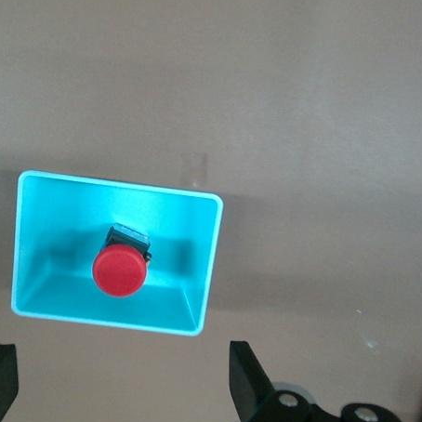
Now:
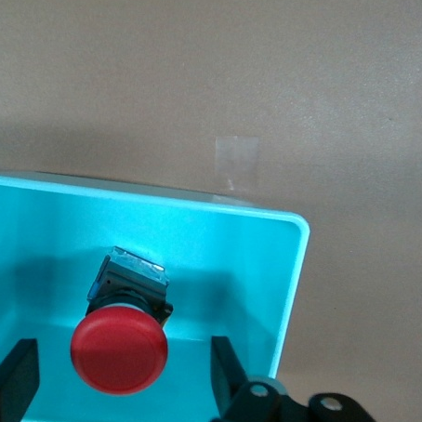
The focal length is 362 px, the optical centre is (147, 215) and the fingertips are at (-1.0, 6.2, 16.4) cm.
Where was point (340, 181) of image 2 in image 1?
[260, 181]
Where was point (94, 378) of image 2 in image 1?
[105, 285]
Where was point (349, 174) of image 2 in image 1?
[265, 177]
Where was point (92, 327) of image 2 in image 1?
[105, 256]
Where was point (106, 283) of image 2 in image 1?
[111, 240]
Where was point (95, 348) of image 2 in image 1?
[106, 267]
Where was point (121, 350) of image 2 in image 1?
[121, 269]
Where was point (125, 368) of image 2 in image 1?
[123, 280]
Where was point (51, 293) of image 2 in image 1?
[74, 254]
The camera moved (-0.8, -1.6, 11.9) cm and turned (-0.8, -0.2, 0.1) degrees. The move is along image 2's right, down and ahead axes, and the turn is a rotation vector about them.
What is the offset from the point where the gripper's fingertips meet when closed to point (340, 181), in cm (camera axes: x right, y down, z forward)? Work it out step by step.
Match in image 1: (260, 181)
Lens distortion: small
Without the rotation = (260, 181) rotated by (0.8, 0.2, -0.1) degrees = (261, 176)
Disparity in x = 261 - 340 = -79 px
Pixels from centre = 261 - 147 = 114 px
Depth = (focal length * move right - pixels from centre * move ahead) / disparity = (362 * (-0.8) - 114 * 11.9) / (-79) = (-289.6 - 1356.6) / (-79) = -1646.2 / (-79) = 20.8 cm
Right of the camera = (x - centre x) * depth / focal length = (340 - 147) * 20.8 / 362 = 11.1 cm
Down from the camera = (y - centre y) * depth / focal length = (181 - 215) * 20.8 / 362 = -2.0 cm
From the fingertips = (right, down, depth) - fingertips = (11.1, -2.0, 20.8) - (-1.0, 6.2, 16.4) = (12.1, -8.2, 4.4) cm
Between the fingers? no
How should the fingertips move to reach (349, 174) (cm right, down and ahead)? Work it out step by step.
Match in image 1: (265, 177)
Lens distortion: small
Without the rotation = (265, 177) rotated by (0.8, 0.2, -0.1) degrees = (267, 172)
Disparity in x = 267 - 349 = -82 px
Pixels from centre = 267 - 147 = 120 px
Depth = (focal length * move right - pixels from centre * move ahead) / disparity = (362 * (-0.8) - 120 * 11.9) / (-82) = (-289.6 - 1428) / (-82) = -1717.6 / (-82) = 20.9 cm
Right of the camera = (x - centre x) * depth / focal length = (349 - 147) * 20.9 / 362 = 11.7 cm
Down from the camera = (y - centre y) * depth / focal length = (174 - 215) * 20.9 / 362 = -2.4 cm
From the fingertips = (right, down, depth) - fingertips = (11.7, -2.4, 20.9) - (-1.0, 6.2, 16.4) = (12.7, -8.6, 4.5) cm
Between the fingers? no
